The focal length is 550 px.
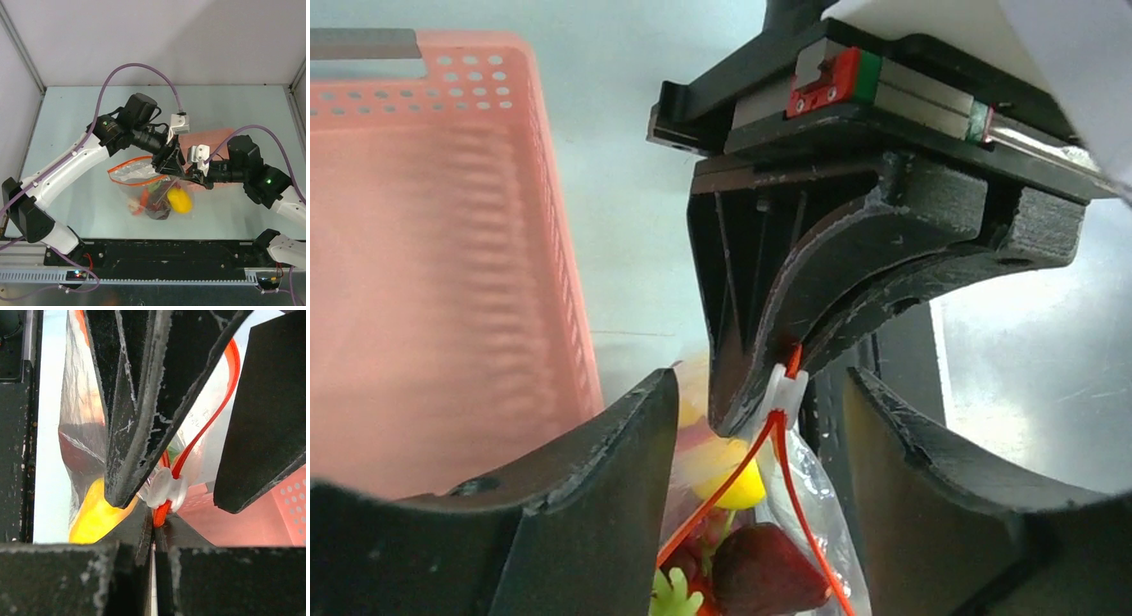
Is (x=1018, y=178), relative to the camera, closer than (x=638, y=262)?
Yes

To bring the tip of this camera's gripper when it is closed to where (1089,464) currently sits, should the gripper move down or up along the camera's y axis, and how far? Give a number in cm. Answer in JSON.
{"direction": "down", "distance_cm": 12.6}

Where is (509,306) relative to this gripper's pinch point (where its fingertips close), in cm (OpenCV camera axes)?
(-15.7, -2.1, 25.1)

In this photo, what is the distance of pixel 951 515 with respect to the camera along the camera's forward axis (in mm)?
60

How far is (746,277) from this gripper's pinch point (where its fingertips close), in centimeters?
3.0

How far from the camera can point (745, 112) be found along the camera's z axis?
0.117m

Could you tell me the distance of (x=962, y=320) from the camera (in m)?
0.488

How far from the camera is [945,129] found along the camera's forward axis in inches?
3.47

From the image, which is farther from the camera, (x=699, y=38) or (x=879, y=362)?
(x=699, y=38)

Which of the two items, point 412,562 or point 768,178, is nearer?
point 412,562

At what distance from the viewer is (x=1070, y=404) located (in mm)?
495

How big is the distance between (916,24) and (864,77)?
0.43 inches

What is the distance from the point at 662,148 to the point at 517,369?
0.207 meters

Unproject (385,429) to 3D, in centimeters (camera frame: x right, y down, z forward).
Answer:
(-21.2, 7.7, 36.5)

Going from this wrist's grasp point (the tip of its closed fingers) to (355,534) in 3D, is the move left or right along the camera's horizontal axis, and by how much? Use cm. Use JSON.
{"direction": "left", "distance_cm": 3.5}

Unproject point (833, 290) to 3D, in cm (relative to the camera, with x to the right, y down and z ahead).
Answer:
(2.6, -0.4, 12.5)

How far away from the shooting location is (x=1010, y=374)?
0.486m

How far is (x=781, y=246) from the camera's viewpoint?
0.145m

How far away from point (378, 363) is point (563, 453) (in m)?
0.344

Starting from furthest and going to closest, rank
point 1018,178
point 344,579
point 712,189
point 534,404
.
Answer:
1. point 534,404
2. point 712,189
3. point 1018,178
4. point 344,579

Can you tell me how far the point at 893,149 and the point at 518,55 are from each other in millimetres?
344

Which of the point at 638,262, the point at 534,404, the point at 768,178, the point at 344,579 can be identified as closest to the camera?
the point at 344,579

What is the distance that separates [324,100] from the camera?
0.385m

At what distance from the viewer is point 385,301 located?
382mm

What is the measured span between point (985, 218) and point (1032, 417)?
0.462 metres

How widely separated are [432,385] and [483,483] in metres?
0.340

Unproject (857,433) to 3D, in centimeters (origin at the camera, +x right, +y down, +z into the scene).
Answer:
(3.0, 2.7, 11.8)
